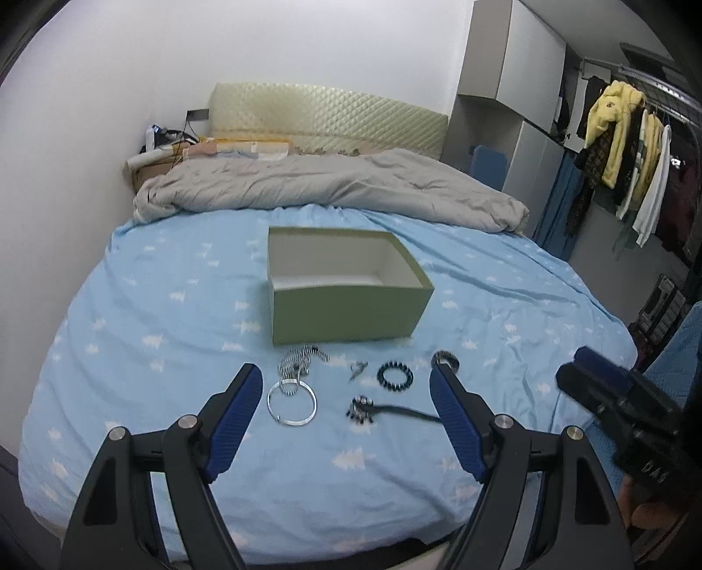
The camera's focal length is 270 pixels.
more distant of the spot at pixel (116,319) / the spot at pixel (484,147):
the spot at pixel (484,147)
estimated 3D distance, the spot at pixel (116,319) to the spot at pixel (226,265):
26.1cm
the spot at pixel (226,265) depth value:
53.4cm
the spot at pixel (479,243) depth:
88.2cm
